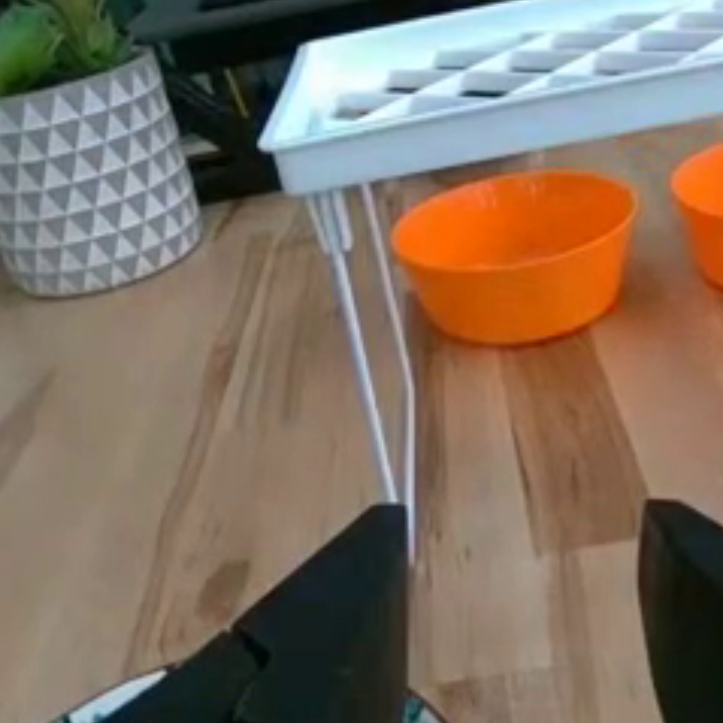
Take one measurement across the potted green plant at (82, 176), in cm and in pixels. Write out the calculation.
True size ≈ 17.9 cm
Endpoints: (0, 12), (134, 280)
Apparent size = √((134 − 0)² + (280 − 12)²) = 300 px
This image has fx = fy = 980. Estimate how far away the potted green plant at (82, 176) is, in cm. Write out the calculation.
Distance from the camera = focal length × true size ÷ apparent size = 980 × 17.9 ÷ 300 = 58.5 cm
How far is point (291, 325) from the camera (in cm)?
52.7
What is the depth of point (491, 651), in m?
0.298
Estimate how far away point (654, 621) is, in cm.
9.7
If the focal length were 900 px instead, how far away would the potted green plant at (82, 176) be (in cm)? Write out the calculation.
Distance from the camera = focal length × true size ÷ apparent size = 900 × 17.9 ÷ 300 = 53.7 cm
